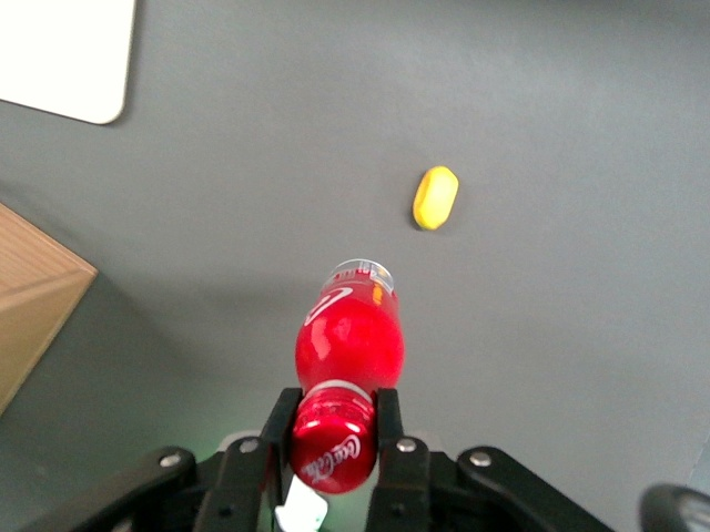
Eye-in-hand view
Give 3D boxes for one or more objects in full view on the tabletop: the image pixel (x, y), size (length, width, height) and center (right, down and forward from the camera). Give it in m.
1. yellow oblong object: [435, 196]; [0.082, 0.049, 0.041]; [0.106, -0.092, 0.577] m

